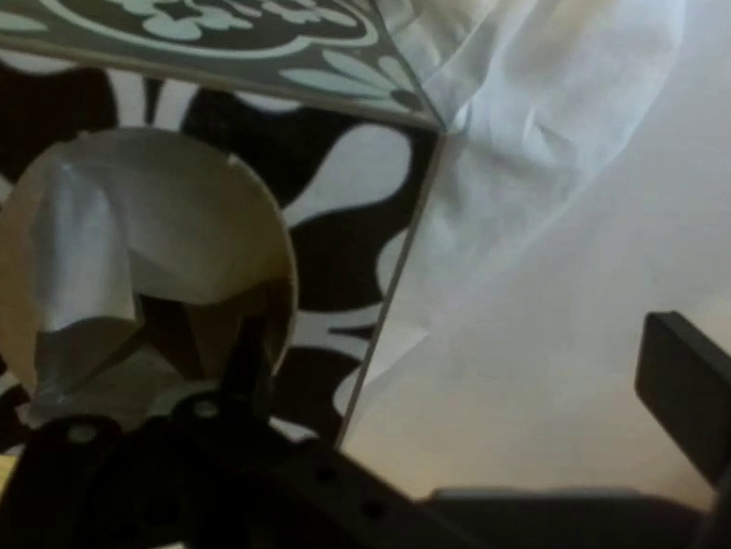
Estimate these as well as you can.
The point at [537, 143] and the box at [129, 102] are 6 inches apart.
From the lens, the box at [129, 102] is about 5 inches away.
The camera sees the point at [217, 182] at a depth of 5 inches.
Ranking the point at [650, 378] and the point at [506, 309] by depth, the farther comes out as the point at [506, 309].
In the depth comparison of the point at [184, 158] and the point at [372, 46], the closer one is the point at [184, 158].
